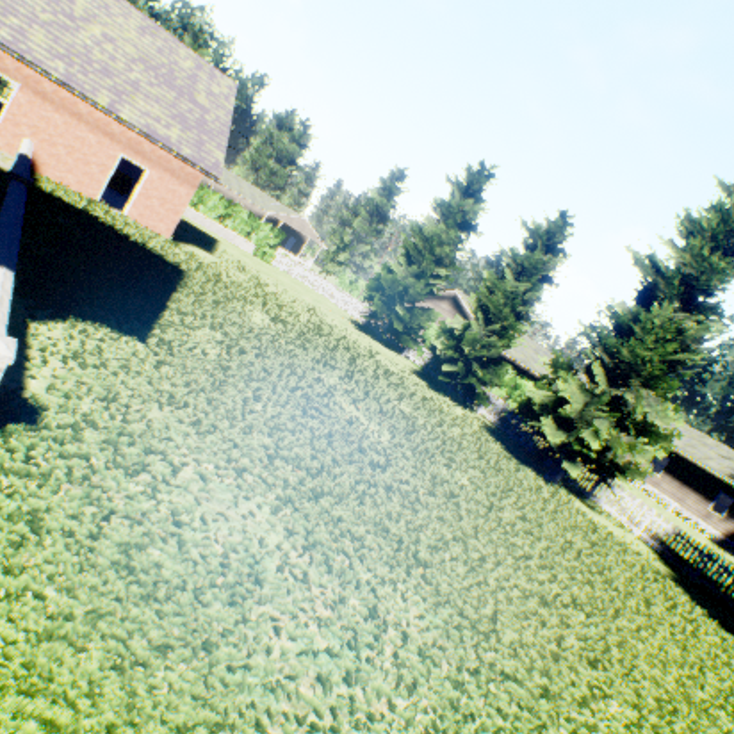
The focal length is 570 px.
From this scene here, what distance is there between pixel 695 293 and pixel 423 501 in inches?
630

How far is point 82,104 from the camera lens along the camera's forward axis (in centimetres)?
2100

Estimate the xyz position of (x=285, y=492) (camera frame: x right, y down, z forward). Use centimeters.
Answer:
(-117, 179, 824)

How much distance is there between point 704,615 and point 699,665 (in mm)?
5281

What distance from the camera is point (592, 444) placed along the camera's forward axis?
67.8 ft

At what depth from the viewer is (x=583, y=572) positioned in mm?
13490

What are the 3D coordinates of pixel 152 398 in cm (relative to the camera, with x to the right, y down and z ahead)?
(-326, 46, 861)

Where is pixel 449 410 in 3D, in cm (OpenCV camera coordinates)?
(360, 187, 2509)

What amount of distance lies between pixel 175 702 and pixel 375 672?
7.34ft

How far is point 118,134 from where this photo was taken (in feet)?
72.0

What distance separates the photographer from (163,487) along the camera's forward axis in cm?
650

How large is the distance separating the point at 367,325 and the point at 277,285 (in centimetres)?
925

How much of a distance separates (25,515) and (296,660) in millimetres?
2675

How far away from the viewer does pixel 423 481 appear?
12.6m

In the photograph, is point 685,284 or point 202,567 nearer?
point 202,567

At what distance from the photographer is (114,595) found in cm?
461

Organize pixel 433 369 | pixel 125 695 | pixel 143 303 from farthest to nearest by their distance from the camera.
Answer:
pixel 433 369 > pixel 143 303 > pixel 125 695

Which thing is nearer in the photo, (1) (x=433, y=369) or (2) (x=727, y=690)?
(2) (x=727, y=690)

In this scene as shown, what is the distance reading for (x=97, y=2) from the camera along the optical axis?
23.0 m

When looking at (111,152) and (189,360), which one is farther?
(111,152)

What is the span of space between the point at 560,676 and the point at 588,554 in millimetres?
8288

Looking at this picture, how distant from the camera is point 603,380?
22029 mm

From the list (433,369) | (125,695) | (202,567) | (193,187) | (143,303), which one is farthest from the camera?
(433,369)
